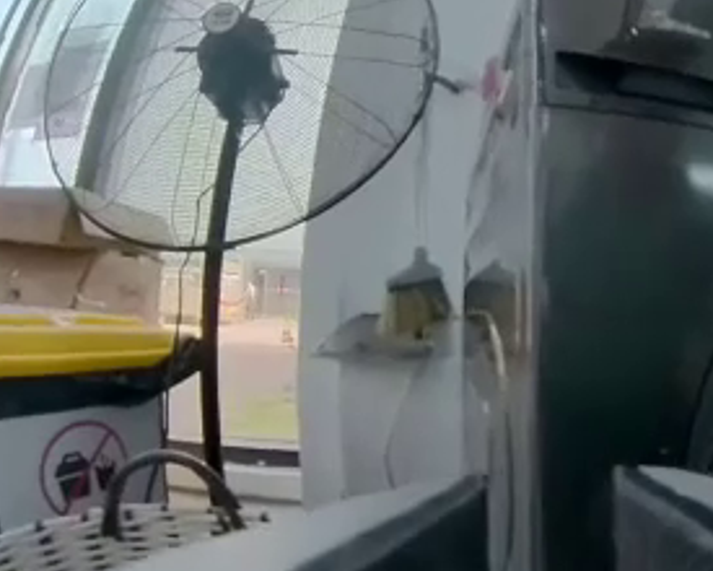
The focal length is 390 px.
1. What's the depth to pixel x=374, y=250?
About 94.8 centimeters.
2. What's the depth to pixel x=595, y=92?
About 18.3 centimeters.
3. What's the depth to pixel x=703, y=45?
About 16.5 centimeters.
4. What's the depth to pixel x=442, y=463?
About 68.8 centimeters.
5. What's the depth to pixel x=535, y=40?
About 19.9 centimeters.
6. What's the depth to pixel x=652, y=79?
About 17.5 centimeters.
